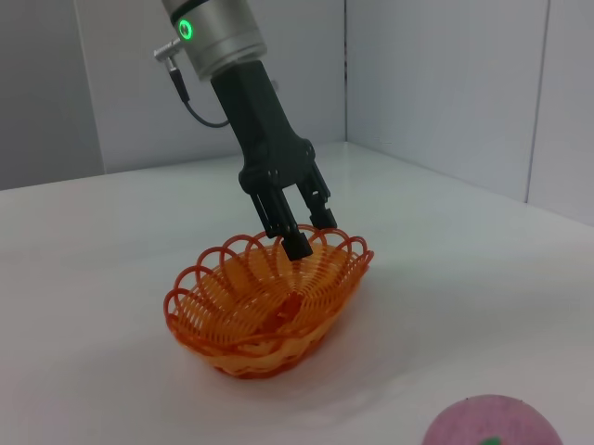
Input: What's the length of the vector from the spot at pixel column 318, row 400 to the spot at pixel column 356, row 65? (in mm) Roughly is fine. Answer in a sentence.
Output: It's about 664 mm.
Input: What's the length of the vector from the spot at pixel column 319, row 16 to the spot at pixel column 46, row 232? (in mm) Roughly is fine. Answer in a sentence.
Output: It's about 519 mm.
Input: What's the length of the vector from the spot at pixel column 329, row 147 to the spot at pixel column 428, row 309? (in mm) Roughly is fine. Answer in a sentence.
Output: It's about 549 mm.
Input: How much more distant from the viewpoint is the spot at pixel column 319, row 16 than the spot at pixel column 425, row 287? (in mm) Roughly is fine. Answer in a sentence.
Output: The spot at pixel column 319, row 16 sits 425 mm further back.
